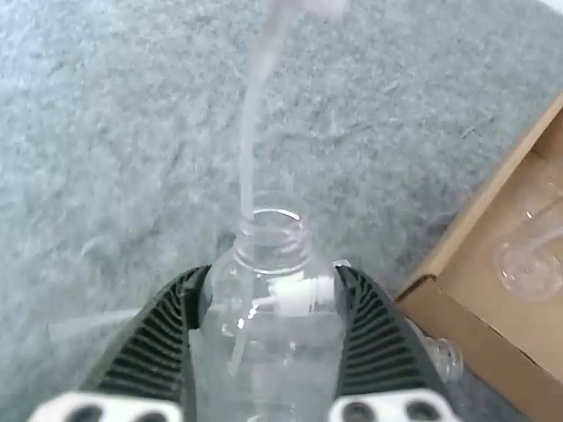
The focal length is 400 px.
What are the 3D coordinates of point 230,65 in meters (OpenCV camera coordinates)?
(-0.042, -0.104, 0.283)

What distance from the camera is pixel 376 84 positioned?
0.949ft

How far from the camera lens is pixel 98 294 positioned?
0.696ft

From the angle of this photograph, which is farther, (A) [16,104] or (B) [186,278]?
(A) [16,104]

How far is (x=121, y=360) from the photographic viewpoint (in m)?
0.09

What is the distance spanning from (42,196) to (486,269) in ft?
0.88

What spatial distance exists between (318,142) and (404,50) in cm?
10.9

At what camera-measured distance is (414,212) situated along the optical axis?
0.25 metres

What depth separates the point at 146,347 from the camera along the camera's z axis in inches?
3.69

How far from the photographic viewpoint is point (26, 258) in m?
0.22

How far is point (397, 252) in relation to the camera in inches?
9.31

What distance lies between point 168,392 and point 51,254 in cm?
17.3

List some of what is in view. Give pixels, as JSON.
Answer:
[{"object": "clear bottle", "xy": [268, 324]}]

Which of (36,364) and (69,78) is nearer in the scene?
(36,364)

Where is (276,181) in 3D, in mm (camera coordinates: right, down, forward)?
(-8, -19, 252)

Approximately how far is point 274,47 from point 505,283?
0.739 ft

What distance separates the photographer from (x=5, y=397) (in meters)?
0.19
